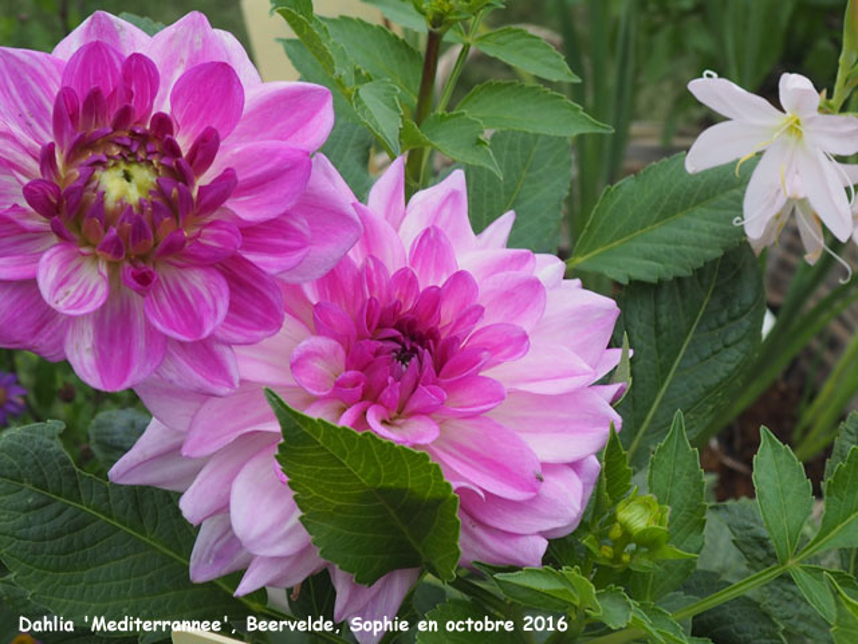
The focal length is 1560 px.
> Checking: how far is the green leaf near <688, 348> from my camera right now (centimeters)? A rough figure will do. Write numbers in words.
forty-nine centimetres
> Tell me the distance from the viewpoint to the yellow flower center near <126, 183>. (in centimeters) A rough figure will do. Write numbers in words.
thirty-three centimetres
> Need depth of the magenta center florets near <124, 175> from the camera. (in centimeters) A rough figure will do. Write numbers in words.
thirty-three centimetres
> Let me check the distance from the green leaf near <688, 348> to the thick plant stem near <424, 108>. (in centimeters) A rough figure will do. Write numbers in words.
twelve centimetres
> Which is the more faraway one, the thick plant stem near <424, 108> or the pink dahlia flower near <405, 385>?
the thick plant stem
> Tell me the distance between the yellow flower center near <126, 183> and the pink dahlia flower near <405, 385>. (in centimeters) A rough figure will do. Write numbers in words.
eight centimetres
